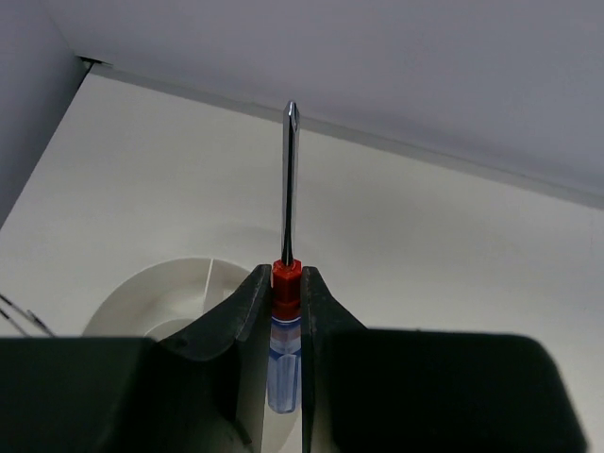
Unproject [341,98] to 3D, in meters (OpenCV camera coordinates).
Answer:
(0.043, -0.134, 0.369)

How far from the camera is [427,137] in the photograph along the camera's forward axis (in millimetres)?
387

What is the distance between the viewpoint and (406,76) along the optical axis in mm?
322

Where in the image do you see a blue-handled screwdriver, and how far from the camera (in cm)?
(286, 364), 15.0 cm

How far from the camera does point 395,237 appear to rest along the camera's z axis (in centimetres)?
36.3

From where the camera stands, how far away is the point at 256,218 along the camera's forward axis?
14.19 inches

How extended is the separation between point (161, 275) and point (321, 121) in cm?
24.2

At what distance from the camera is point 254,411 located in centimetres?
9.5

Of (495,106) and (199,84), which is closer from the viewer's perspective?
(495,106)

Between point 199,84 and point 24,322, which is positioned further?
point 199,84

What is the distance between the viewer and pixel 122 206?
1.169 feet

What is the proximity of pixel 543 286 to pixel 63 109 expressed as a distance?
0.544m

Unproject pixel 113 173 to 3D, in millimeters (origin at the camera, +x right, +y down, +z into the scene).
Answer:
(-185, -59, 367)

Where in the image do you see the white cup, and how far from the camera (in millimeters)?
(168, 292), 295 millimeters

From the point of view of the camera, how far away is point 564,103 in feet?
0.990

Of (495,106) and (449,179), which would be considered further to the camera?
(449,179)

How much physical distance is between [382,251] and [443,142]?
137 millimetres

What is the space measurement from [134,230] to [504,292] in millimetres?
358

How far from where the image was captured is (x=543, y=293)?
0.353 metres
